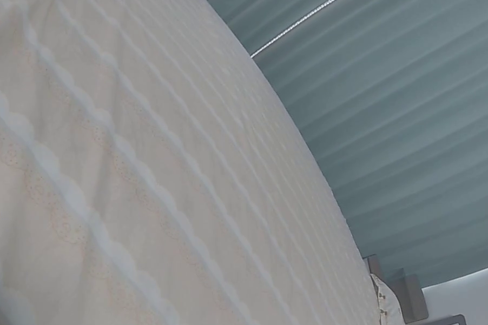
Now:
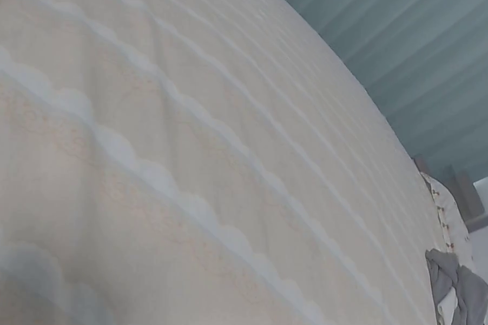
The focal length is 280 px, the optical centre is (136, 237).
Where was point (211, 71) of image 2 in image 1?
[156, 206]
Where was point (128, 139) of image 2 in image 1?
[33, 304]
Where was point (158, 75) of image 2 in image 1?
[90, 219]
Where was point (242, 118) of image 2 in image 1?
[172, 264]
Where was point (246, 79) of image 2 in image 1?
[195, 209]
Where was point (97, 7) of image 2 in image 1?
[52, 121]
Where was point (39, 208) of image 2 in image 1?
out of view
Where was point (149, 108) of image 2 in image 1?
[67, 265]
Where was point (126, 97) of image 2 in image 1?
[45, 251]
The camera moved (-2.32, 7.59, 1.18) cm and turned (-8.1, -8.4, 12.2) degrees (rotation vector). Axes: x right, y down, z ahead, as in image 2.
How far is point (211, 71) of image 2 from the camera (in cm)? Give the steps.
Same point in image 1: (156, 206)
Lens distortion: too large to triangulate
Estimated depth: about 21.4 cm
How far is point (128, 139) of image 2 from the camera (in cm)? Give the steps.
Same point in image 1: (33, 304)
Lens distortion: too large to triangulate
Estimated depth: about 14.4 cm
